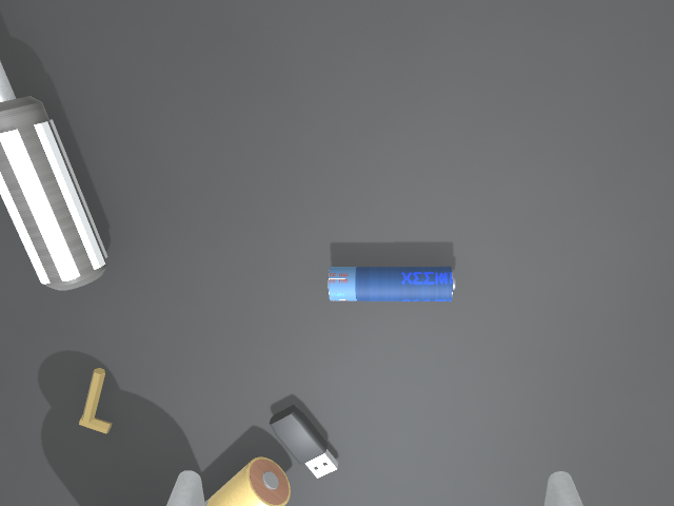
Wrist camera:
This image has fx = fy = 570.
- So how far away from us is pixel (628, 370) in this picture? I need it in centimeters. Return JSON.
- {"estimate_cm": 24.8}
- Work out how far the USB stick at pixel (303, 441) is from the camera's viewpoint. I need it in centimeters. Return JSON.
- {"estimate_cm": 27.0}
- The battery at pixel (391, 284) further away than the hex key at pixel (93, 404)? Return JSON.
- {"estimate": false}
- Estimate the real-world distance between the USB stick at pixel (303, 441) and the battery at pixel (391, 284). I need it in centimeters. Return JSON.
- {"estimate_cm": 9.4}
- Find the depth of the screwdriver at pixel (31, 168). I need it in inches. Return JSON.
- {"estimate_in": 8.5}
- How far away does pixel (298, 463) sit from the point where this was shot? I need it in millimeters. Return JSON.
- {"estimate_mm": 286}
